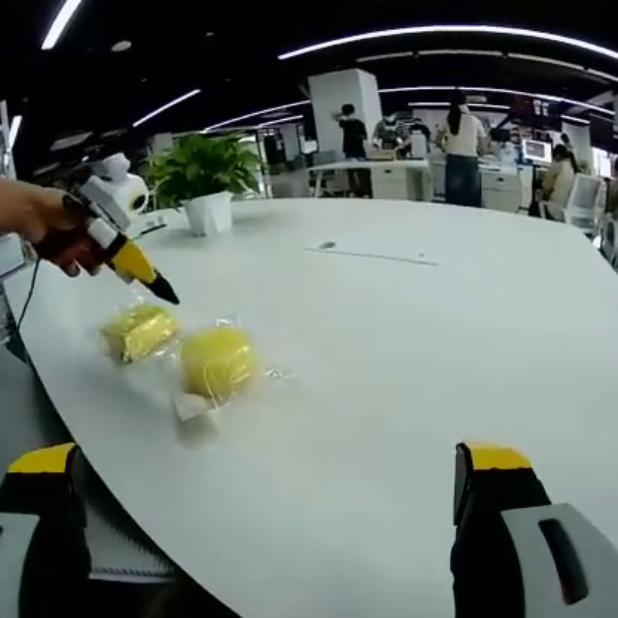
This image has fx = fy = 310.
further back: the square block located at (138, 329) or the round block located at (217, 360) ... The square block
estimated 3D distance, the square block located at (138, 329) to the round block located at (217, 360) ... 0.16 m
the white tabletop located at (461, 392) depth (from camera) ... 0.25 m
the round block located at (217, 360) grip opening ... 0.08 m
